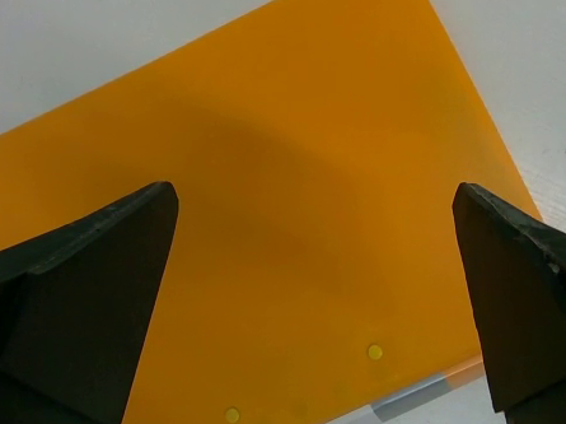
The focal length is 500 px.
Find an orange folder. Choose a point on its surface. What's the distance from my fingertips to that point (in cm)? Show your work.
Where the fingertips would meet: pixel (311, 194), depth ≈ 14.9 cm
Orange folder: pixel (316, 131), depth ≈ 28.6 cm
Ahead = object depth − fingertip depth = 28.6 − 14.9 = 13.7 cm
Right of the fingertips ≈ -0.3 cm
Down from the fingertips ≈ -2.1 cm
Total distance = √(ahead² + right² + down²) = √(13.7² + (-0.3)² + (-2.1)²) = 13.9 cm
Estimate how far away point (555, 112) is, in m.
0.29
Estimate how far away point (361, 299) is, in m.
0.27
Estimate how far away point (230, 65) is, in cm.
29.8
